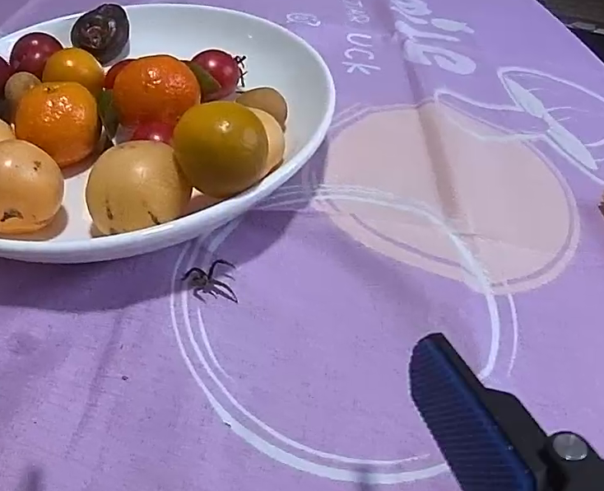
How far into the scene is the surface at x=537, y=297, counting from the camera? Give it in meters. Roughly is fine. 0.22
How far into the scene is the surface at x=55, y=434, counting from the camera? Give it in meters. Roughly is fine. 0.15
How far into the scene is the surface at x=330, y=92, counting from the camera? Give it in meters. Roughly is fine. 0.26
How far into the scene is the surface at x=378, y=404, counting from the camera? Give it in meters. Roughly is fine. 0.18
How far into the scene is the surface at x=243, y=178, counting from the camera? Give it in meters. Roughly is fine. 0.19
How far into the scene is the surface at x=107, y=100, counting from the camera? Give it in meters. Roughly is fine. 0.24
